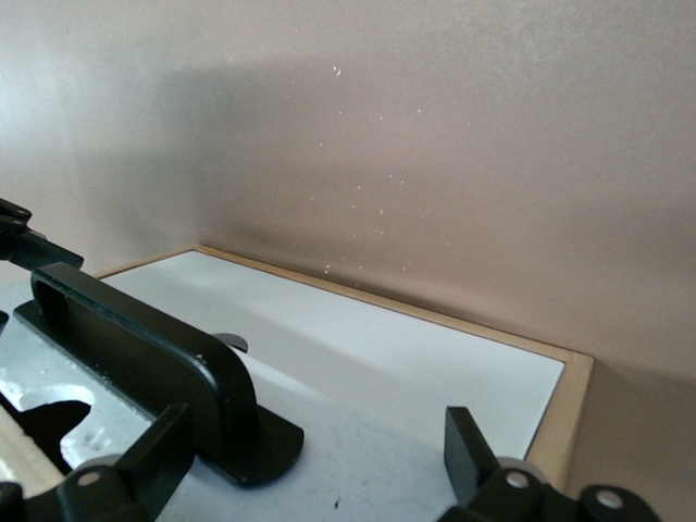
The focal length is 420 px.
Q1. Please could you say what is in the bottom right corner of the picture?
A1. It is a black gripper part with round, silvery fasteners.

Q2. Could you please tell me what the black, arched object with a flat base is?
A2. It looks like a black plastic handle.

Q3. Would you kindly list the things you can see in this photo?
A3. I can see a black handle on a pale plate, a white board with a wooden edge, black gripper parts, and a shiny brownish-grey surface with small white specks.

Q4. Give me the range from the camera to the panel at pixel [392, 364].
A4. 22.5 centimeters.

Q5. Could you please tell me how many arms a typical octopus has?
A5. A typical octopus has eight arms.

